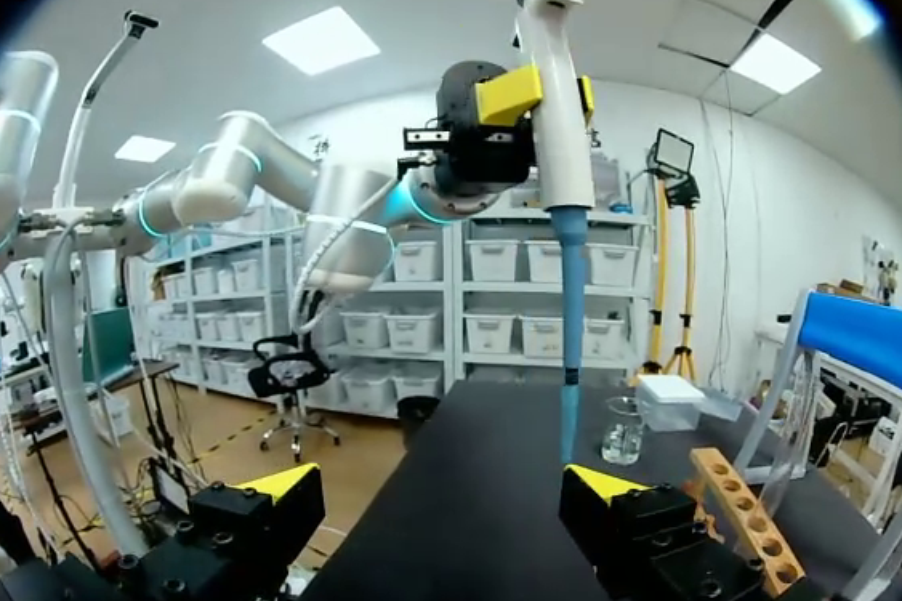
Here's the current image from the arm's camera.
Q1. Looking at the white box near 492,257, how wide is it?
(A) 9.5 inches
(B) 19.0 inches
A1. A

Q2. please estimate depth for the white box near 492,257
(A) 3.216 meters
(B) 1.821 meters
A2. B

